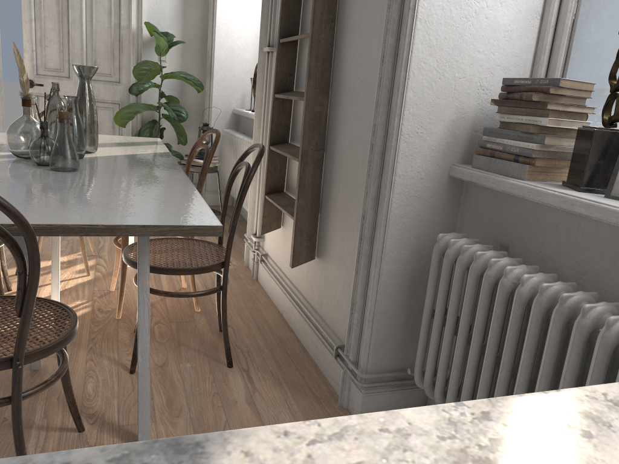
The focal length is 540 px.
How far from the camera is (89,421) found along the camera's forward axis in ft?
5.93

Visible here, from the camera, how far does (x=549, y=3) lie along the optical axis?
1.72 m

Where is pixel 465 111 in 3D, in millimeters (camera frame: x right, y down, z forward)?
(511, -409, 1752)

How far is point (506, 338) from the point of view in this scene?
1.37 m

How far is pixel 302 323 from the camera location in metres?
2.52

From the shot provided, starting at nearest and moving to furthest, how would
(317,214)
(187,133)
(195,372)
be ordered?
(195,372) → (317,214) → (187,133)

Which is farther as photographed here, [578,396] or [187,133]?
[187,133]

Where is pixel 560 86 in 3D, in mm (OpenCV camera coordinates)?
(684, -409, 1463)

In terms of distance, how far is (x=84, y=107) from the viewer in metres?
2.38

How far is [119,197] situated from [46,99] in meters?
0.97

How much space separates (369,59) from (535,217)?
81 centimetres

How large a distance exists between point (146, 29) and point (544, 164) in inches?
176

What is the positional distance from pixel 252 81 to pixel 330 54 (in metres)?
2.73

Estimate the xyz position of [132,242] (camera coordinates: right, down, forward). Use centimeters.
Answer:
(-107, 4, 322)

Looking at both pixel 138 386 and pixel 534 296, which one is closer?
pixel 534 296

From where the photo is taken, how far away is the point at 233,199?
209 inches

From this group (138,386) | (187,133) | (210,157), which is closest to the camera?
(138,386)

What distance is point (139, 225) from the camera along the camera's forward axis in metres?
1.33

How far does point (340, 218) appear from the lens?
2.15 metres

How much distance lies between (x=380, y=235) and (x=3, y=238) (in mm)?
1099

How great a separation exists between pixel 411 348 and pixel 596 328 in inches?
33.7

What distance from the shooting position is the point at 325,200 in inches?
90.5

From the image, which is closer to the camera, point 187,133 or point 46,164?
point 46,164
